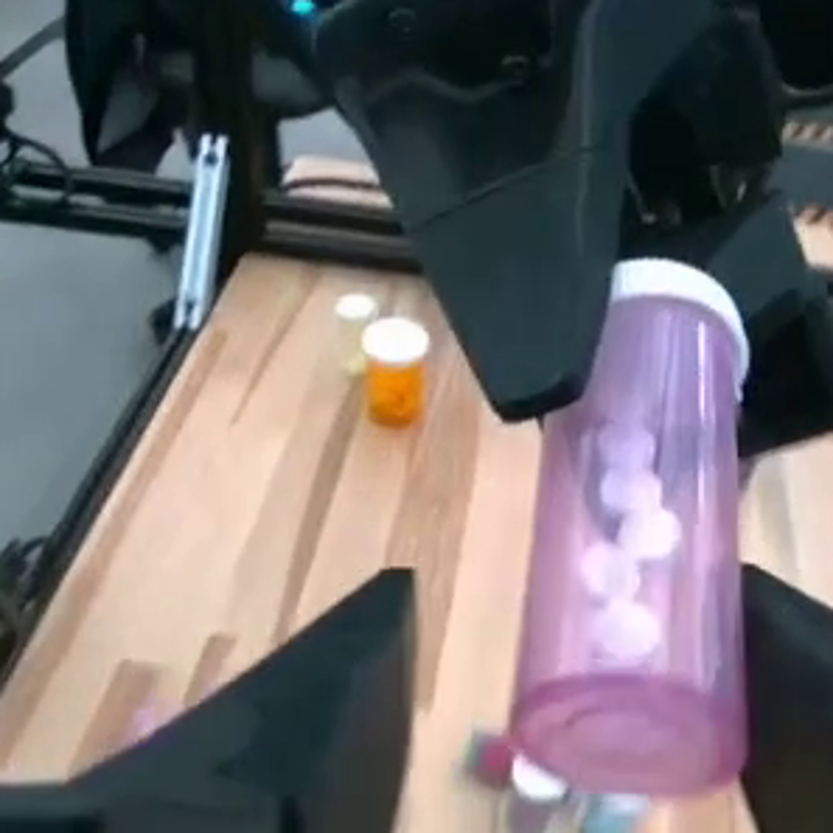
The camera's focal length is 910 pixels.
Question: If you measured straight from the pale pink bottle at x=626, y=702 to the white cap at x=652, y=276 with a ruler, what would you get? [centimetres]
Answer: 6.0cm

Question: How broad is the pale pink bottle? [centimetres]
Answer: 2.2cm

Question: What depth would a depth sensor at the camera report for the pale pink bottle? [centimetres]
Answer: 8.7cm

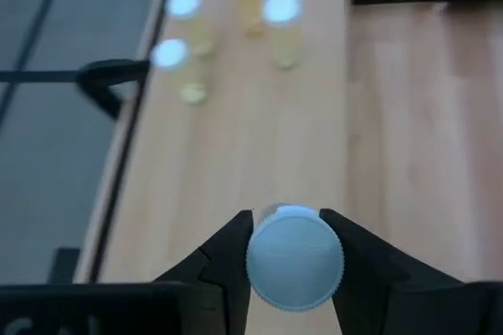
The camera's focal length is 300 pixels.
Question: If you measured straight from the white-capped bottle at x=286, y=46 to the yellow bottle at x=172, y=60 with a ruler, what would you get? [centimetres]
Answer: 10.6cm

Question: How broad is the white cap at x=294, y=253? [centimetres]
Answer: 2.5cm

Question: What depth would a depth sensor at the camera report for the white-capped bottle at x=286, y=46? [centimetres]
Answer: 27.7cm

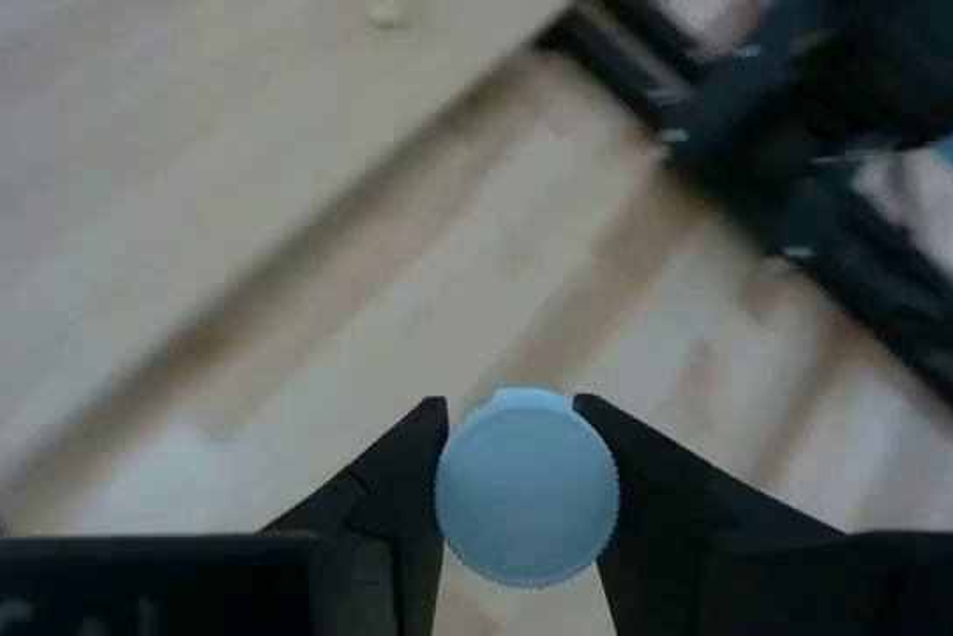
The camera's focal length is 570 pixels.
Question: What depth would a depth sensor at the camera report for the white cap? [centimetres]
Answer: 7.8cm

